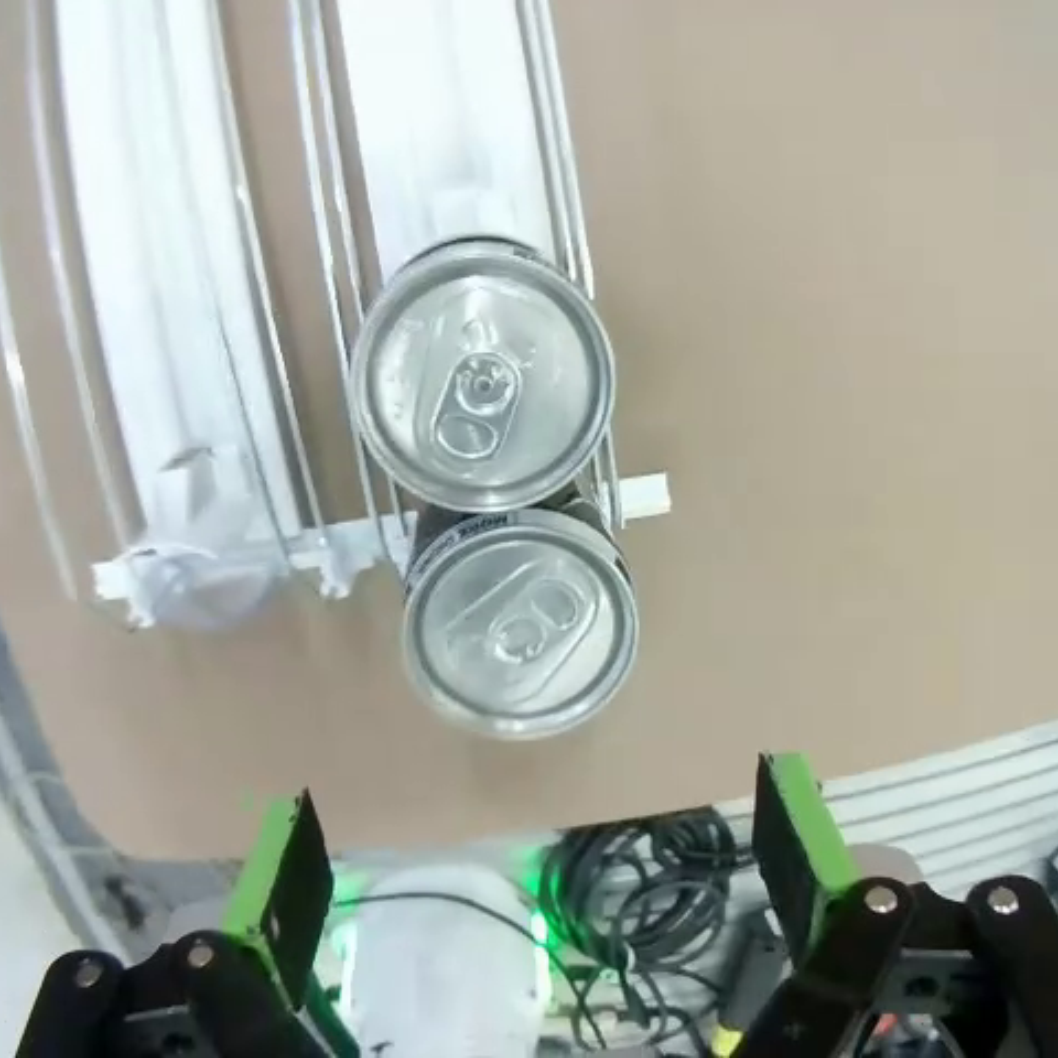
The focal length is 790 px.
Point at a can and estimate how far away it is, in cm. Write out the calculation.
Pixel: (483, 353)
Endpoints: (397, 482), (565, 277)
Span in the image = √((565 - 397)² + (482 - 277)²) = 265 px
Real span ≈ 5.5 cm
Depth = focal length · real span / span in the image = 790 · 5.5 / 265 = 16.4 cm
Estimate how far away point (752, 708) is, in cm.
36.5
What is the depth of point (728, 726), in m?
0.368
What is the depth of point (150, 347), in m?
0.284
